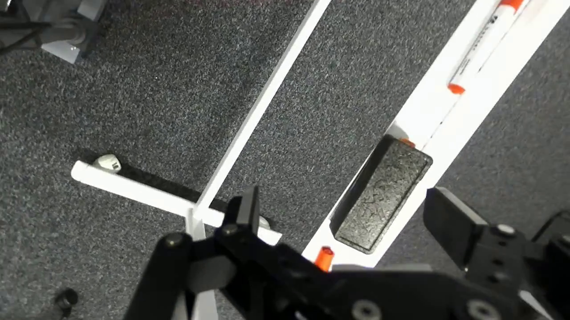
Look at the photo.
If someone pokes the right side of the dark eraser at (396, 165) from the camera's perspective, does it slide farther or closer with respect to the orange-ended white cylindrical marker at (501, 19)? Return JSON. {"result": "farther"}
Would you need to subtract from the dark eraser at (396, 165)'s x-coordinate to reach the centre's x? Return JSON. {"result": "yes"}
